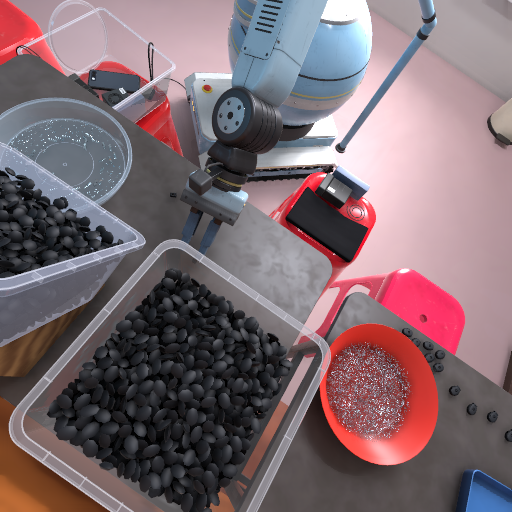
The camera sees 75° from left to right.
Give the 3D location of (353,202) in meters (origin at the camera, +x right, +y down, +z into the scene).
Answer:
(0.331, -0.182, 1.136)

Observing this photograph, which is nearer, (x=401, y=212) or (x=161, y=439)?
(x=161, y=439)

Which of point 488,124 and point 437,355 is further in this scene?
point 488,124

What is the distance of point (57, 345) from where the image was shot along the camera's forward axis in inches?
20.90

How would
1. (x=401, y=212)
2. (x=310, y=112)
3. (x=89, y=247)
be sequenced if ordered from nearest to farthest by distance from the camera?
(x=89, y=247) → (x=310, y=112) → (x=401, y=212)

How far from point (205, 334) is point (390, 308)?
71.9 centimetres

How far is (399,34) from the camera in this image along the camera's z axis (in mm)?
2314

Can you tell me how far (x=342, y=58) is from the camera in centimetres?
108.6

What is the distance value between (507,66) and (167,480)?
2896 millimetres

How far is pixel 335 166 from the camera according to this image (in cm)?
162.2

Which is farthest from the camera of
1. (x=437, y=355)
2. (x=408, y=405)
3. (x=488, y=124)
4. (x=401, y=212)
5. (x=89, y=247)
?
(x=488, y=124)

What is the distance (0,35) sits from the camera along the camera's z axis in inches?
41.07

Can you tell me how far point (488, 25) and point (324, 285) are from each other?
2.413 m

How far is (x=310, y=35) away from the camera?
0.456 m

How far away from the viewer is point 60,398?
426 millimetres

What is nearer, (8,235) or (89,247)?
(8,235)

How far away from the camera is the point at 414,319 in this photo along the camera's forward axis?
3.391 ft

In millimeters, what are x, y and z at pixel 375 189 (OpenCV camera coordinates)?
(636, -354, 1780)

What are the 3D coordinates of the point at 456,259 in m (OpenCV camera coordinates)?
(1.045, 0.018, 1.743)

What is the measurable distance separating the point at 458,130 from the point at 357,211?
1.496 meters

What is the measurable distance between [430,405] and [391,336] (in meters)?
0.131

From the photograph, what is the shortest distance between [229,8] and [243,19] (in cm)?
120.1

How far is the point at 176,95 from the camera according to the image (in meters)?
1.692
